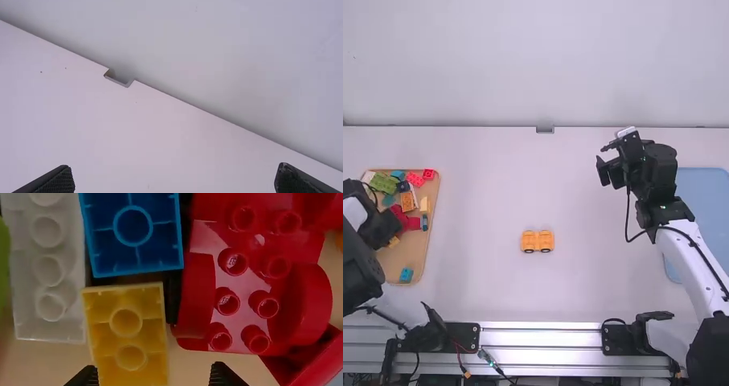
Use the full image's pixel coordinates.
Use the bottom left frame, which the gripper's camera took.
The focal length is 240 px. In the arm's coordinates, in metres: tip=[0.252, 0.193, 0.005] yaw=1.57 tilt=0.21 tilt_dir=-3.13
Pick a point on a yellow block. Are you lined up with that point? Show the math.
Yellow block: pixel (131, 338)
Spot straight below the gripper: (154, 367)
Error right in the image ≈ -0.009 m
Error up in the image ≈ 0.014 m
Image right, in the arm's axes = (cos(yaw), sin(yaw)) = (cos(1.57), sin(1.57)) = (0.001, 1.000)
Image up, in the arm's axes = (-sin(yaw), cos(yaw)) = (-1.000, 0.001)
Move = error right · image right + error up · image up = -0.009 · (0.001, 1.000) + 0.014 · (-1.000, 0.001) = (-0.014, -0.009) m
Target = tip + move = (0.252, 0.193) + (-0.014, -0.009) = (0.238, 0.184) m
Distance to move = √((-0.014)² + (-0.009)²) = 0.017 m
Lined up (within 0.02 m)? 0.017 < 0.02, so yes
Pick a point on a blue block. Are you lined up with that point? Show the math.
Blue block: pixel (164, 258)
Spot straight below the gripper: (154, 367)
Error right in the image ≈ 0.004 m
Error up in the image ≈ 0.046 m
Image right, in the arm's axes = (cos(yaw), sin(yaw)) = (cos(1.57), sin(1.57)) = (0.001, 1.000)
Image up, in the arm's axes = (-sin(yaw), cos(yaw)) = (-1.000, 0.001)
Move = error right · image right + error up · image up = 0.004 · (0.001, 1.000) + 0.046 · (-1.000, 0.001) = (-0.046, 0.004) m
Target = tip + move = (0.252, 0.193) + (-0.046, 0.004) = (0.206, 0.197) m
Distance to move = √((-0.046)² + 0.004²) = 0.046 m
Lined up (within 0.02 m)? 0.046 ≥ 0.02, so no
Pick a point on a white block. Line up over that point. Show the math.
White block: pixel (30, 323)
Spot straight below the gripper: (154, 367)
Error right in the image ≈ -0.057 m
Error up in the image ≈ 0.015 m
Image right, in the arm's axes = (cos(yaw), sin(yaw)) = (cos(1.57), sin(1.57)) = (0.001, 1.000)
Image up, in the arm's axes = (-sin(yaw), cos(yaw)) = (-1.000, 0.001)
Move = error right · image right + error up · image up = -0.057 · (0.001, 1.000) + 0.015 · (-1.000, 0.001) = (-0.015, -0.057) m
Target = tip + move = (0.252, 0.193) + (-0.015, -0.057) = (0.237, 0.136) m
Distance to move = √((-0.015)² + (-0.057)²) = 0.059 m
Lined up before the move (within 0.02 m)? 0.059 ≥ 0.02, so no
